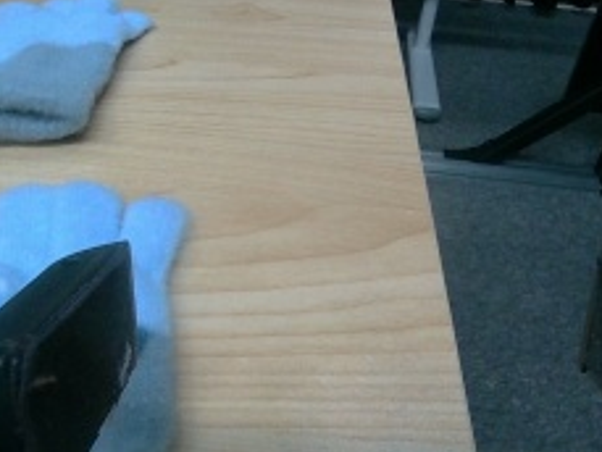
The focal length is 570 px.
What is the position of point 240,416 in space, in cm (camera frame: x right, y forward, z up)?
(-1.4, 13.4, -4.5)

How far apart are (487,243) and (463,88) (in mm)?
634

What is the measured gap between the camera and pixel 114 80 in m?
0.250

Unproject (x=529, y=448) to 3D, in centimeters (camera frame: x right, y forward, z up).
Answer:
(32.7, 80.1, -31.8)

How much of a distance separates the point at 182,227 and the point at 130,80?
4.11 inches

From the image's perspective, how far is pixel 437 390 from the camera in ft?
0.472

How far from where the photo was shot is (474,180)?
4.197ft

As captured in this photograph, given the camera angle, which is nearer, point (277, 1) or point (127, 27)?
point (127, 27)

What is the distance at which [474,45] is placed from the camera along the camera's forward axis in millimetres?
1816

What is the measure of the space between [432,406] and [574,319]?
968 mm

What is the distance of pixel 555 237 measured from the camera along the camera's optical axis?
1.151 m

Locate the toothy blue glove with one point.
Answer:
(9, 290)

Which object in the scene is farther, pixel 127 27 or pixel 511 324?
pixel 511 324

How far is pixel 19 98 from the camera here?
0.199 meters

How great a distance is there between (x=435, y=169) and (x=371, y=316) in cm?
117.9

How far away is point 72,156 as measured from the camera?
0.206 meters

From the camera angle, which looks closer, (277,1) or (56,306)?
(56,306)

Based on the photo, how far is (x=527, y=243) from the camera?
44.53 inches
